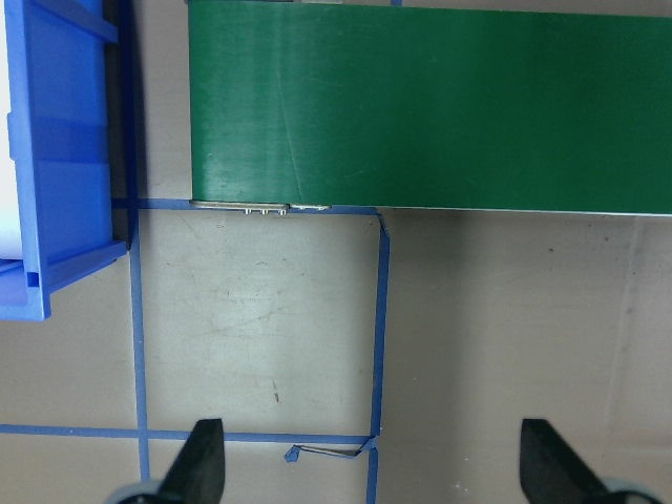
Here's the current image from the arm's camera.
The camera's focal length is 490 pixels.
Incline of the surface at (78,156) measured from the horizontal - 88°
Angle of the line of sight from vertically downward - 10°
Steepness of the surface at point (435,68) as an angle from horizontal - 1°
